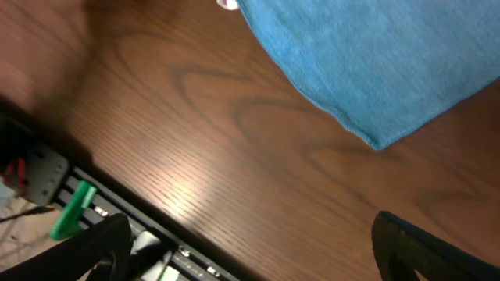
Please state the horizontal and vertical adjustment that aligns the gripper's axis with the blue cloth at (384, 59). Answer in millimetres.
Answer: Go 157 mm to the right and 34 mm up.
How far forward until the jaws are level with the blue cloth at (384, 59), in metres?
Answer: 0.233 m ahead.
